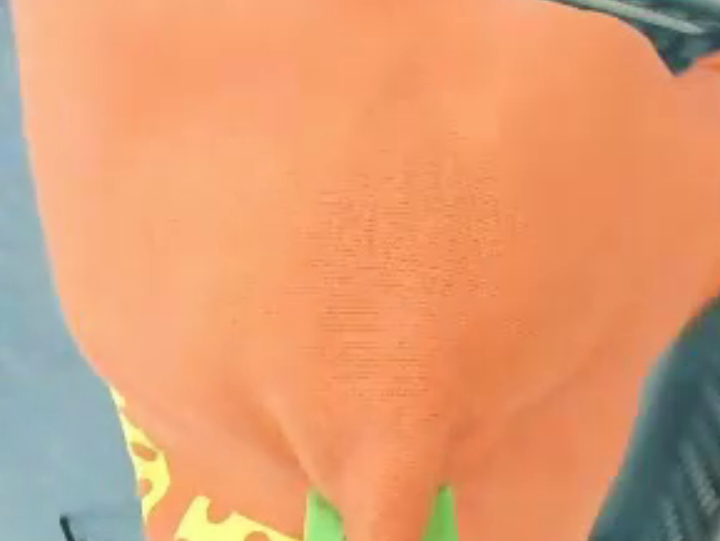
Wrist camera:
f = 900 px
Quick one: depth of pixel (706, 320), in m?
0.480
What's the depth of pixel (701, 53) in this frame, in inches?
16.5
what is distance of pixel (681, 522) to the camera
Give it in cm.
42.6
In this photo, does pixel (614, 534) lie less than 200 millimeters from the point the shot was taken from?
No.
